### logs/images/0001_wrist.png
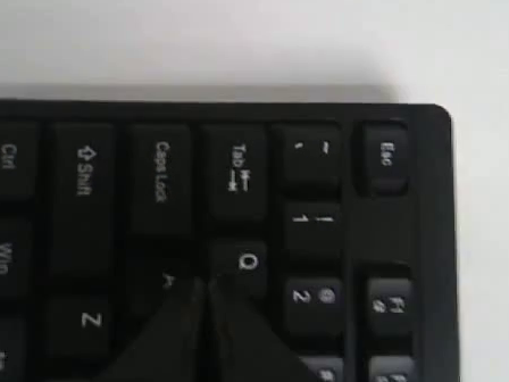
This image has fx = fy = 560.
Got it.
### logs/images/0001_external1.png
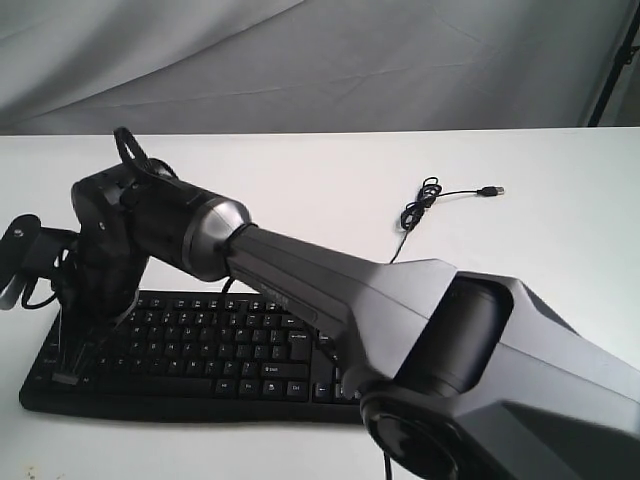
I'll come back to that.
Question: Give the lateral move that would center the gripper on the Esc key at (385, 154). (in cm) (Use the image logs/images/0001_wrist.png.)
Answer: right by 4.7 cm

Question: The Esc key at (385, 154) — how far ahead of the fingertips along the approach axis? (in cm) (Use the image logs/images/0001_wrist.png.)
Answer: 3.7 cm

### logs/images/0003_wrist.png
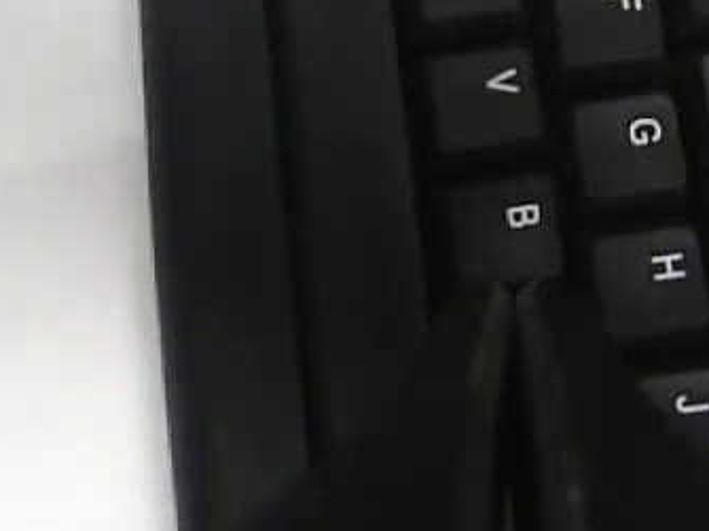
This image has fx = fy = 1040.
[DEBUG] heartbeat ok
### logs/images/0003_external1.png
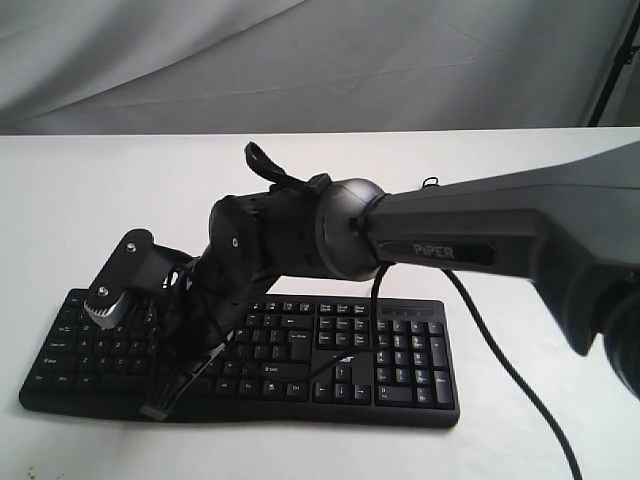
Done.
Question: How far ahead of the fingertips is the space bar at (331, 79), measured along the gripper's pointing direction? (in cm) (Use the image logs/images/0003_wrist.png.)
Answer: 4.1 cm

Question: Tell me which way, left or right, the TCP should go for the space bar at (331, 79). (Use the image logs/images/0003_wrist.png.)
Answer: left

